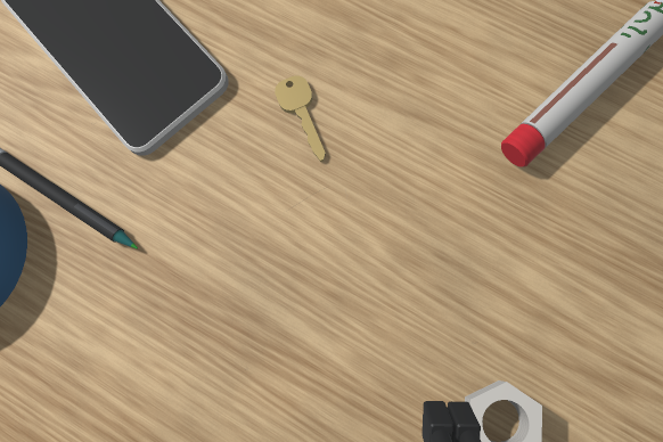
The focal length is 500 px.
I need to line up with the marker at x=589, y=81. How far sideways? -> 9.0 centimetres to the right.
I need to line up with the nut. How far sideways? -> 5.1 centimetres to the right.
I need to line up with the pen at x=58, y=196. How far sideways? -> 18.6 centimetres to the left.
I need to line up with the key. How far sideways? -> 5.8 centimetres to the left.
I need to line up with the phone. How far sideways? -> 15.5 centimetres to the left.
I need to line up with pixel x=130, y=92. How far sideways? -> 15.2 centimetres to the left.
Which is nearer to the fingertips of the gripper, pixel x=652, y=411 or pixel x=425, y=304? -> Pixel x=425, y=304.
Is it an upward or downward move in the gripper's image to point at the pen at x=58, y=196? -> Up.
